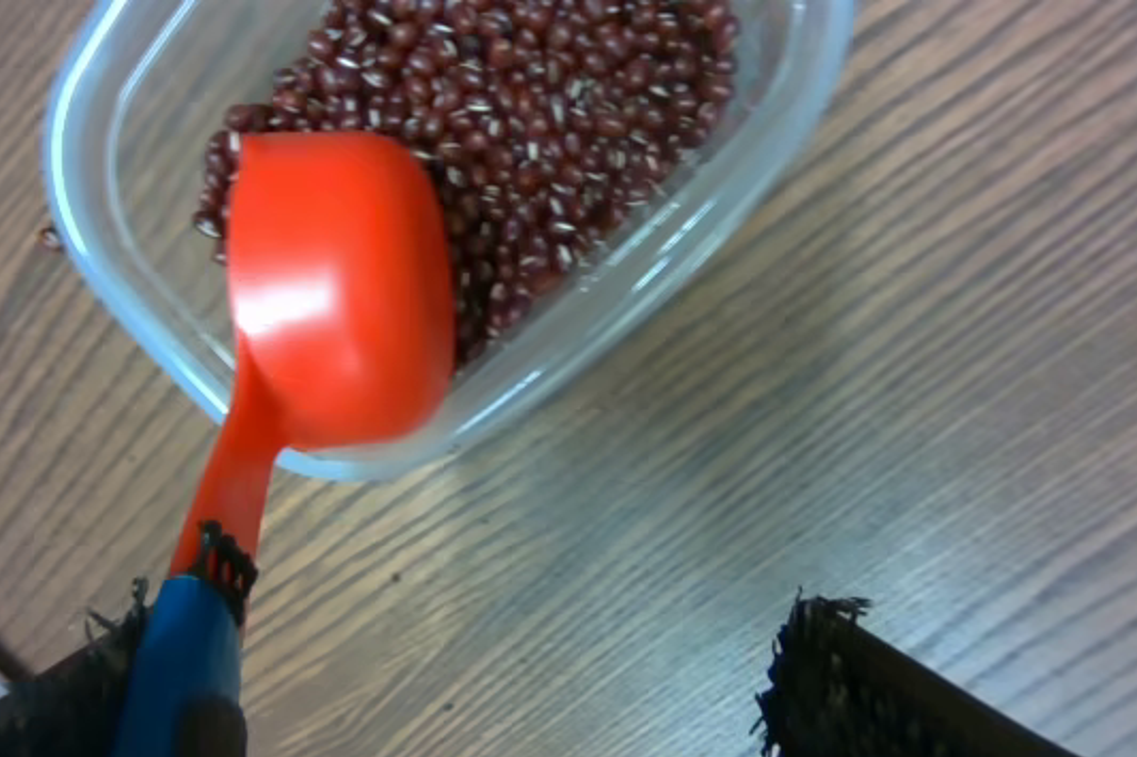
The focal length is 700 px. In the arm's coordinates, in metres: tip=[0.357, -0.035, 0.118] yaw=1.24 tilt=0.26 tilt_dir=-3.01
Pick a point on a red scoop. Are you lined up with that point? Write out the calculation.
Red scoop: at (338, 263)
Going straight down, the gripper lands at: (555, 411)
Offset right in the image ≈ -0.037 m
Offset up in the image ≈ 0.049 m
Image right, in the arm's axes = (cos(yaw), sin(yaw)) = (cos(1.24), sin(1.24)) = (0.325, 0.946)
Image up, in the arm's axes = (-sin(yaw), cos(yaw)) = (-0.946, 0.325)
Move = offset right · image right + offset up · image up = -0.037 · (0.325, 0.946) + 0.049 · (-0.946, 0.325) = (-0.058, -0.019) m
Target = tip + move = (0.357, -0.035) + (-0.058, -0.019) = (0.299, -0.054) m
Distance to move = √((-0.058)² + (-0.019)²) = 0.061 m
Lined up (within 0.02 m)? 0.061 ≥ 0.02, so no
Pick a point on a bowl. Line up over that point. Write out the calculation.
Bowl: at (173, 60)
Going straight down, the gripper lands at: (555, 411)
Offset right in the image ≈ -0.082 m
Offset up in the image ≈ 0.092 m
Image right, in the arm's axes = (cos(yaw), sin(yaw)) = (cos(1.24), sin(1.24)) = (0.325, 0.946)
Image up, in the arm's axes = (-sin(yaw), cos(yaw)) = (-0.946, 0.325)
Move = offset right · image right + offset up · image up = -0.082 · (0.325, 0.946) + 0.092 · (-0.946, 0.325) = (-0.114, -0.048) m
Target = tip + move = (0.357, -0.035) + (-0.114, -0.048) = (0.243, -0.083) m
Distance to move = √((-0.114)² + (-0.048)²) = 0.124 m
Lined up already (within 0.02 m)? 0.124 ≥ 0.02, so no
